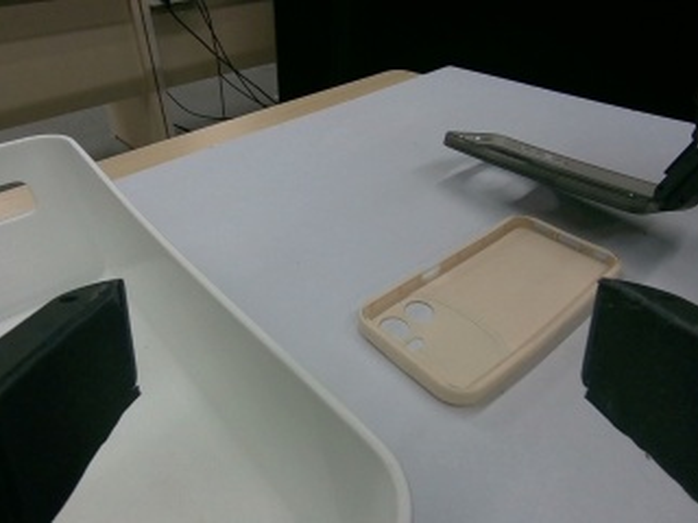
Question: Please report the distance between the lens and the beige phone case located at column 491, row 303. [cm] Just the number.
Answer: 29.3

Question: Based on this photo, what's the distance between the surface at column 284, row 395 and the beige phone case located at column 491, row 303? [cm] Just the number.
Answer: 18.2

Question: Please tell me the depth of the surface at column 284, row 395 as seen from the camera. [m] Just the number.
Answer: 0.146

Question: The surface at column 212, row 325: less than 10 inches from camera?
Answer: yep

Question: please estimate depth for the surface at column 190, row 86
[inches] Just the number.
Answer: 81.7

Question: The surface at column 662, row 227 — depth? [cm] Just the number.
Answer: 36.6

